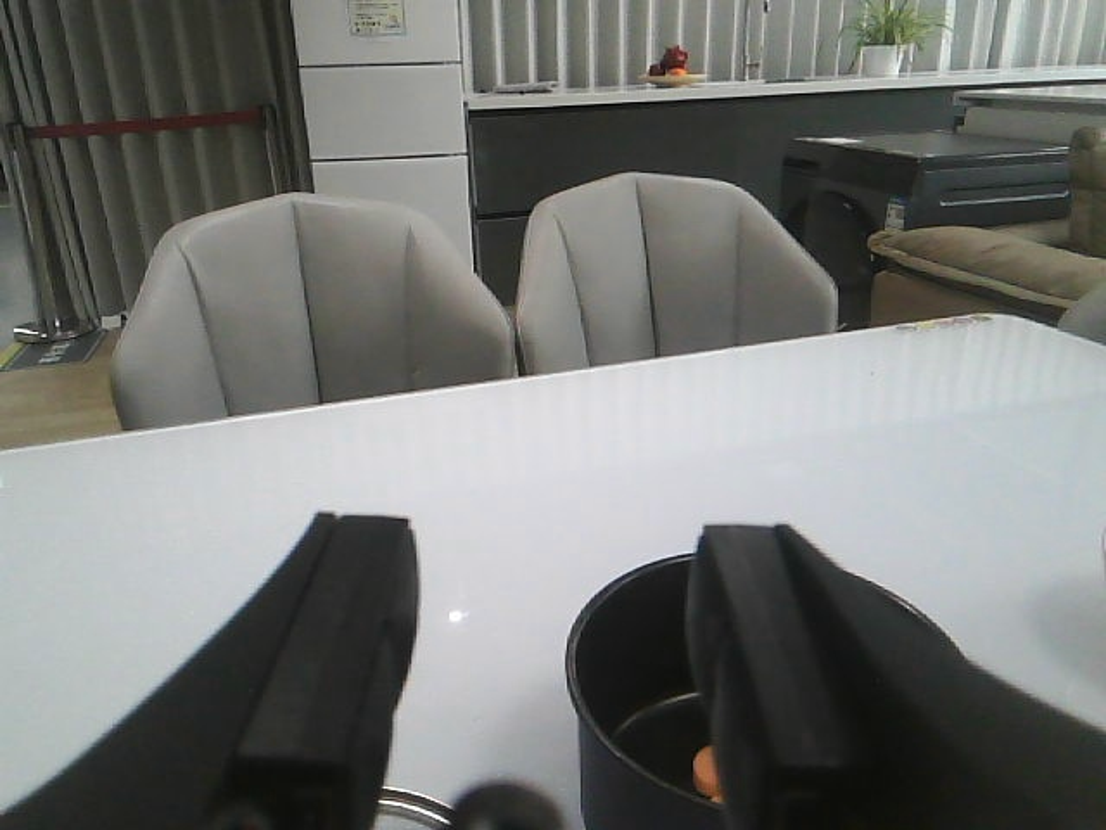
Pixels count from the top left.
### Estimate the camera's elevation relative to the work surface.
It's 0.332 m up.

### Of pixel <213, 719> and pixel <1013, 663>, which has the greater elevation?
Pixel <213, 719> is higher.

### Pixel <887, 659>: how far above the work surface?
It's 0.277 m up.

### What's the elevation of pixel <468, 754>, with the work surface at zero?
Its height is 0.000 m.

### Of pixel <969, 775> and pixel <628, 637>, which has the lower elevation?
It's pixel <628, 637>.

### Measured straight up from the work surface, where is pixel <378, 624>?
It's 0.276 m up.

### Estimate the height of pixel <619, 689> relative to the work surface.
It's 0.026 m up.

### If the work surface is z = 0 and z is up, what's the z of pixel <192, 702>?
It's 0.279 m up.

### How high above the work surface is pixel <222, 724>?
Its height is 0.279 m.

